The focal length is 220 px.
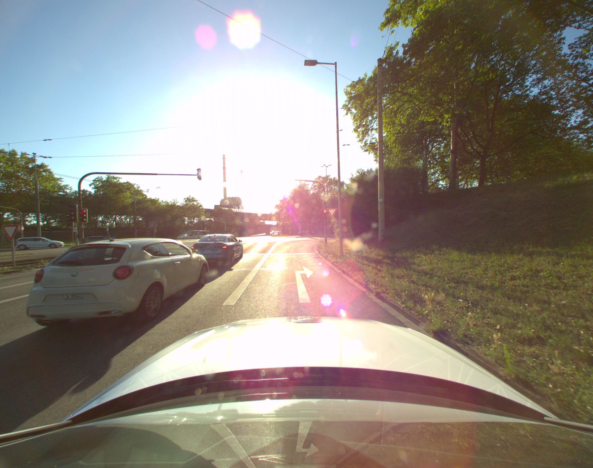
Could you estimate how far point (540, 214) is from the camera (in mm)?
8219

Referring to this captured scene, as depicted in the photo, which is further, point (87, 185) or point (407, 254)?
point (87, 185)

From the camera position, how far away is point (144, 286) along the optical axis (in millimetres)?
3720

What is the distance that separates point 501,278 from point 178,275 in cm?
716

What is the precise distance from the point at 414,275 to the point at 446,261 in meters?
1.72

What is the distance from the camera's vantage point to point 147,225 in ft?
222

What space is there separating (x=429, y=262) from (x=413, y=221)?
8784 mm

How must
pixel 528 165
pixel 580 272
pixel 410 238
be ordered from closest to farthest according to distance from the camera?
pixel 580 272 → pixel 410 238 → pixel 528 165

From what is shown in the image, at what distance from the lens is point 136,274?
367cm

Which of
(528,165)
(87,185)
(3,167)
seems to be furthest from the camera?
(87,185)

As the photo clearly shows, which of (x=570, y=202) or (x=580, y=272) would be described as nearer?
(x=580, y=272)

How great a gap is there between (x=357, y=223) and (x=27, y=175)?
57.5 m

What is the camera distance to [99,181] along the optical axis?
2434 inches

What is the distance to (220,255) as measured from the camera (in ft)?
31.8

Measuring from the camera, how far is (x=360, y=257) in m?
10.7

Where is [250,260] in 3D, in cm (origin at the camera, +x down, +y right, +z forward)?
(146, -266, 1189)

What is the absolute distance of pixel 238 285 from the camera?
6256mm

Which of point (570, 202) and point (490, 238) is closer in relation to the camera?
point (490, 238)

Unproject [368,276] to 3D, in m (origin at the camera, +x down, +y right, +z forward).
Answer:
(1.30, 2.03, 6.60)

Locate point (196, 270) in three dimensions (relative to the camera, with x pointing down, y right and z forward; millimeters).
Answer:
(1007, -2778, 5905)

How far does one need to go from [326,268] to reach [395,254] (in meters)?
3.18

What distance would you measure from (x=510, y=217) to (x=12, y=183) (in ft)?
207

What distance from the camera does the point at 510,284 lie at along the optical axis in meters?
4.57
